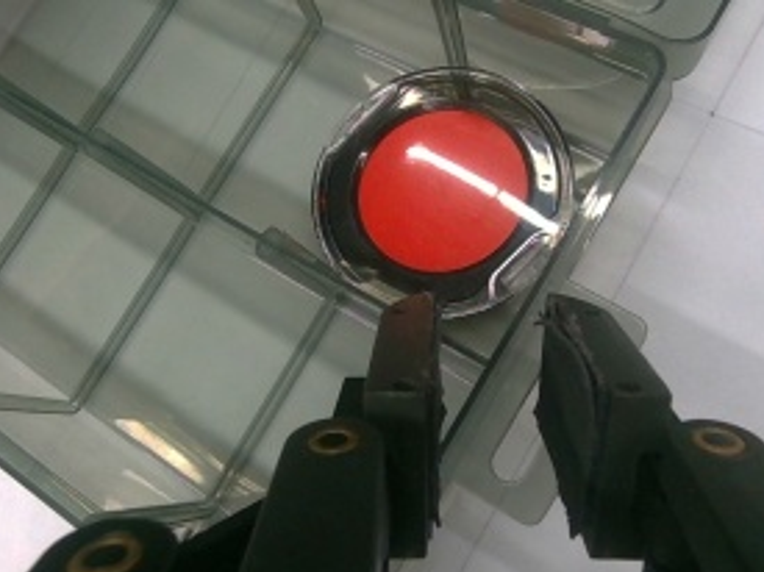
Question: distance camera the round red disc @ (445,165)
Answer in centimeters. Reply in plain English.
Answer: From the viewpoint of this photo, the round red disc @ (445,165) is 13.9cm away.

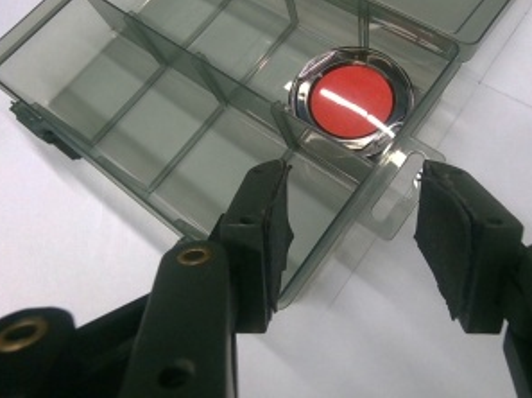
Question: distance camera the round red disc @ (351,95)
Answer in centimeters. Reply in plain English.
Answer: From the viewpoint of this photo, the round red disc @ (351,95) is 19.1cm away.

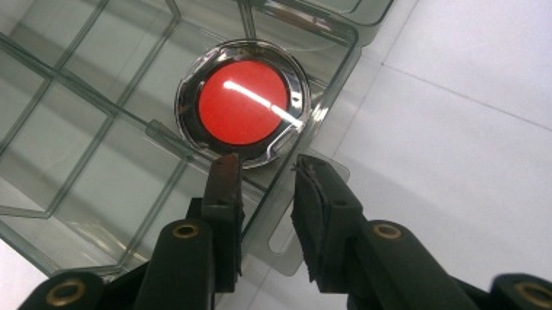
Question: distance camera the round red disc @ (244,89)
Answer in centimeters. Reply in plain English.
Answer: From the viewpoint of this photo, the round red disc @ (244,89) is 13.1cm away.

